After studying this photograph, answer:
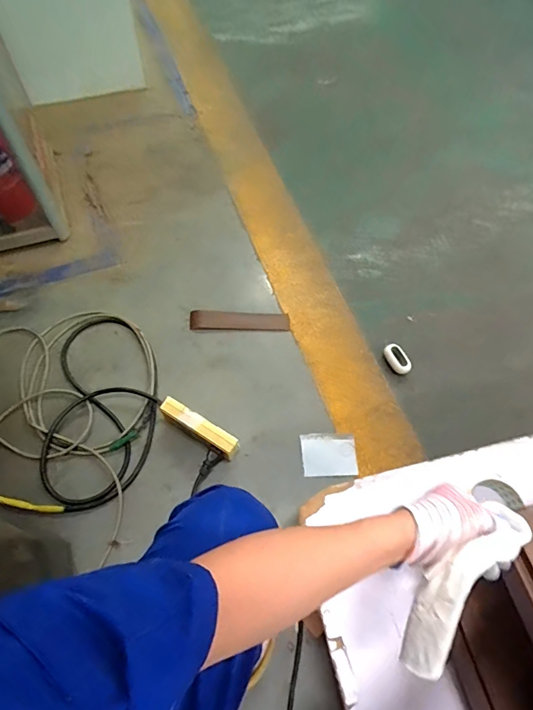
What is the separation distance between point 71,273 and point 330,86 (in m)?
1.14

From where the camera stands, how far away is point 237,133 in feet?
5.34

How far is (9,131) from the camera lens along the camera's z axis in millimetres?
901

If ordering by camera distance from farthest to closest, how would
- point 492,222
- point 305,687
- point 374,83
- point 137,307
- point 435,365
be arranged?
point 374,83
point 492,222
point 137,307
point 435,365
point 305,687

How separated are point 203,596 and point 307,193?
1.25m

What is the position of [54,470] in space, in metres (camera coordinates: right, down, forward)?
(-0.432, 0.235, 0.865)

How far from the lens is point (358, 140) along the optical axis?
1482 millimetres

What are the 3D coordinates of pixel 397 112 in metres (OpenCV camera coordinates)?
(0.481, -0.895, 1.561)

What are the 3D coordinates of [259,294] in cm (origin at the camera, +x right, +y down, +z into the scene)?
(-1.9, -17.3, 122.4)

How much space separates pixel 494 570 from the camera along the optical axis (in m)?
0.40

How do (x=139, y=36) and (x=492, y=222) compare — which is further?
(x=139, y=36)

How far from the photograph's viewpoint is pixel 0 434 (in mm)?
942

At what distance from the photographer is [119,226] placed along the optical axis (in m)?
1.25

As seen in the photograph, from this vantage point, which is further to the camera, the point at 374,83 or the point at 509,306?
the point at 374,83

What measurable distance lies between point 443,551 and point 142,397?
2.232ft

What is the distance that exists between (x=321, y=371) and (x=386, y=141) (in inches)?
38.95

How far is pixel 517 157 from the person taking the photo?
144.7 centimetres

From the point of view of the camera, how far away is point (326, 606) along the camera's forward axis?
59.7cm

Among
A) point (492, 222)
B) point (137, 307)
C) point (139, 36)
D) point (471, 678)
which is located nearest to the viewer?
point (471, 678)

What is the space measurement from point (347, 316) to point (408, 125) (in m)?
0.93

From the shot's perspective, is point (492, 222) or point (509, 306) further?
point (492, 222)

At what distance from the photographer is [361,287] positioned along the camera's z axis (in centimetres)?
111.1

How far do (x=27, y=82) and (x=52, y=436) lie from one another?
3.678ft
